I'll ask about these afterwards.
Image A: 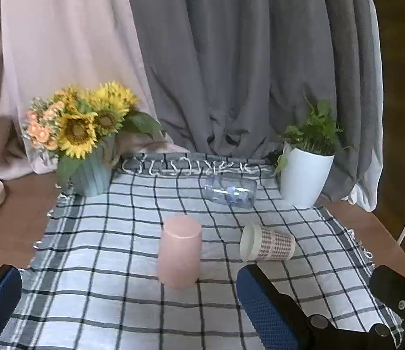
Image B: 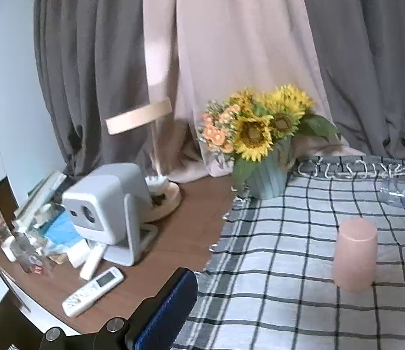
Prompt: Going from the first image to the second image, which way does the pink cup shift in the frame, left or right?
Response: right

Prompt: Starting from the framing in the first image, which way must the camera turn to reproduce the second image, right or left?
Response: left

